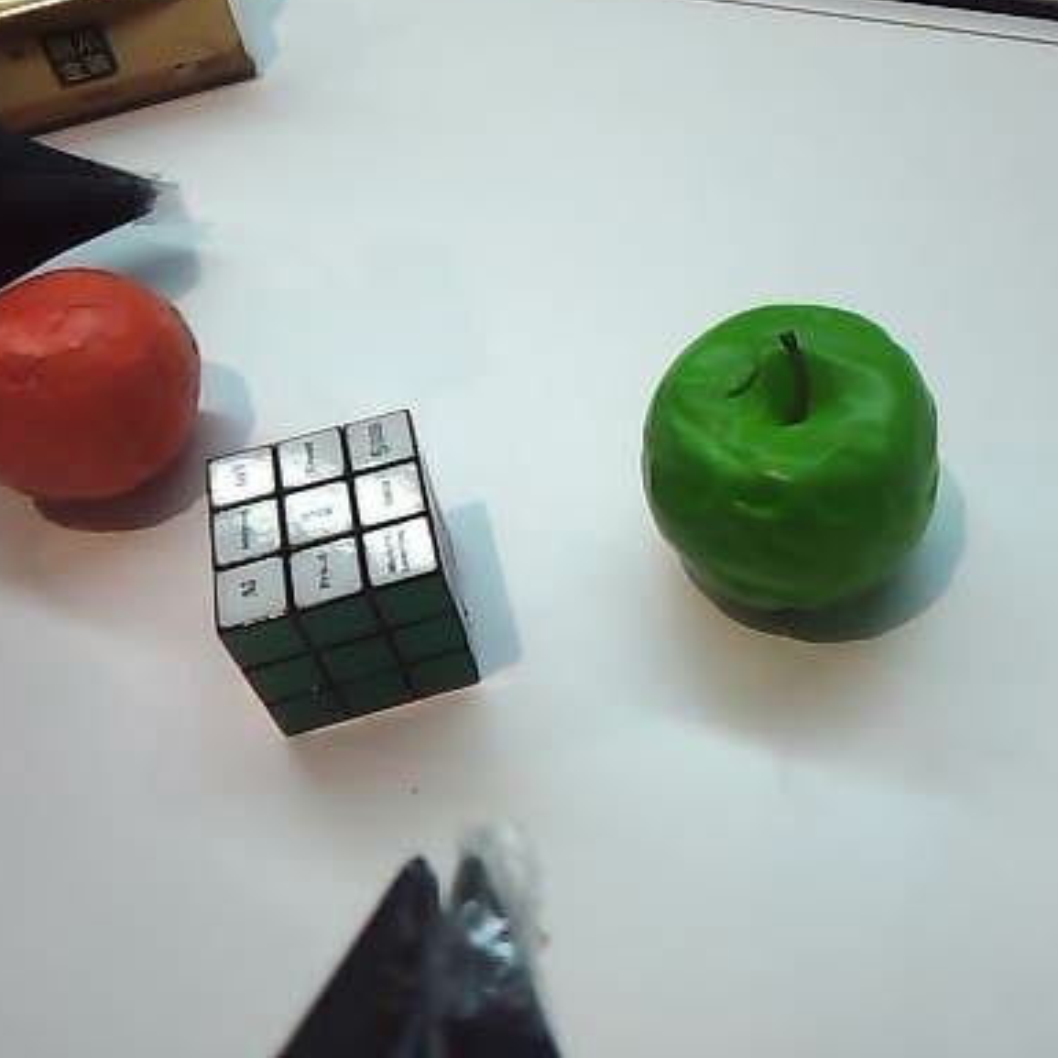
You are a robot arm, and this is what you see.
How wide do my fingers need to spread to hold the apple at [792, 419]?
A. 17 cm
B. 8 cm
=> B.
